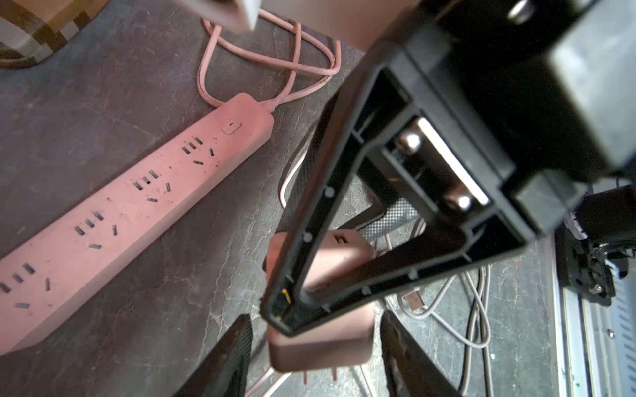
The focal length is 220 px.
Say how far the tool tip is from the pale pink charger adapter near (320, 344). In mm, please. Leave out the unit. 15
